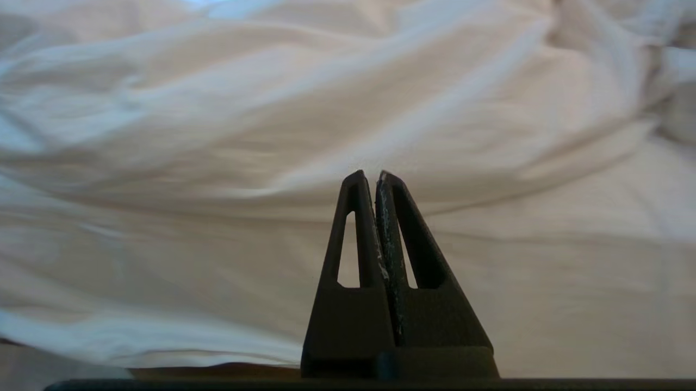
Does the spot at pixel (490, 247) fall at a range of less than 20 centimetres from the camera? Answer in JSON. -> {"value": false}
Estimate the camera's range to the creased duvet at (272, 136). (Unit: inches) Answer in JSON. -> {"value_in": 11}
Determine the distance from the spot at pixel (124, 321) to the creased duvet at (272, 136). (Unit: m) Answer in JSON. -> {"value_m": 0.37}
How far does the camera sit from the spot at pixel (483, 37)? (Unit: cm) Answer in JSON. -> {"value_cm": 30}
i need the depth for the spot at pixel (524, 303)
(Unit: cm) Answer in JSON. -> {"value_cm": 34}
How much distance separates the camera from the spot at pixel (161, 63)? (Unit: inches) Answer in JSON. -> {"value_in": 12}
